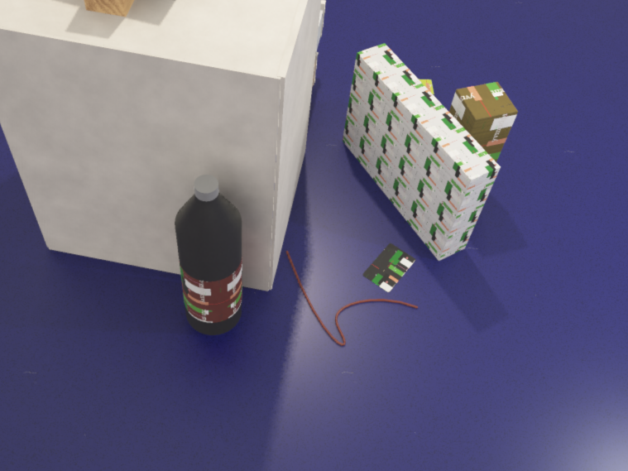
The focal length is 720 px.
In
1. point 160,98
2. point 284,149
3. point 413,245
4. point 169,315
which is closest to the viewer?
point 160,98

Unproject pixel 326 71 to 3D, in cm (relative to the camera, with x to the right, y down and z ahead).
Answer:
(2.6, -33.9, 148.5)

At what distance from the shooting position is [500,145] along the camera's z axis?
3.954 feet

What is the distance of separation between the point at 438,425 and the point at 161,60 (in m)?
0.640

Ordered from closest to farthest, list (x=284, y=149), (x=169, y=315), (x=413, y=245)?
(x=284, y=149) → (x=169, y=315) → (x=413, y=245)

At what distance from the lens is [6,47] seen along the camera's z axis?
832 millimetres

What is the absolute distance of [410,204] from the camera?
4.052 ft

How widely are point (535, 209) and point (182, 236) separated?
694mm

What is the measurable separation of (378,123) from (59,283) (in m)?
0.586

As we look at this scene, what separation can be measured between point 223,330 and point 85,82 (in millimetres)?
434

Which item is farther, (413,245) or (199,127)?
(413,245)

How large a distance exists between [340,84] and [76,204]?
2.064 ft

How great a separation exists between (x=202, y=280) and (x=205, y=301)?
5.7cm

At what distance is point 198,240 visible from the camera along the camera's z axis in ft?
3.004

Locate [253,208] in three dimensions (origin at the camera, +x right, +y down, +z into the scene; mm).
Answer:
(-84, -38, 994)

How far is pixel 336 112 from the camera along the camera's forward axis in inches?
55.74

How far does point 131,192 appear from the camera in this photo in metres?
1.014

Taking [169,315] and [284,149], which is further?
[169,315]

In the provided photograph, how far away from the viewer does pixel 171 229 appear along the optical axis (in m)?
1.070

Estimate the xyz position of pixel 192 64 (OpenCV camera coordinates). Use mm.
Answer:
(-136, -192, 804)

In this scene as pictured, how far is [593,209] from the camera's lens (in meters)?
1.323

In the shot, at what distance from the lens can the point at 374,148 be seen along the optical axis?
1.273 meters

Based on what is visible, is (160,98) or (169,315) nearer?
(160,98)
